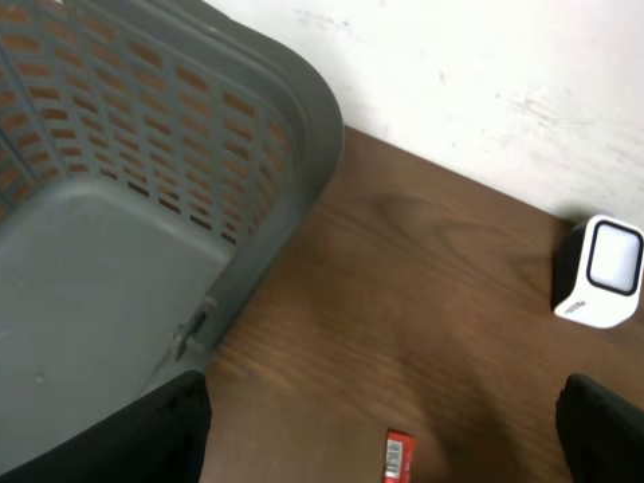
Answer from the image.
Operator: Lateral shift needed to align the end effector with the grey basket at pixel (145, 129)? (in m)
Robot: Something like 0.205 m to the left.
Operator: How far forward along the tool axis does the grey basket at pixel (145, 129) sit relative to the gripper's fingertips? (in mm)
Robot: Close to 311 mm.
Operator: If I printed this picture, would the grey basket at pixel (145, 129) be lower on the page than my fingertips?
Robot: No.
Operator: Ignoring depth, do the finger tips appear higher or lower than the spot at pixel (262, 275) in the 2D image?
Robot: In the 2D image, the finger tips appear lower than the spot at pixel (262, 275).
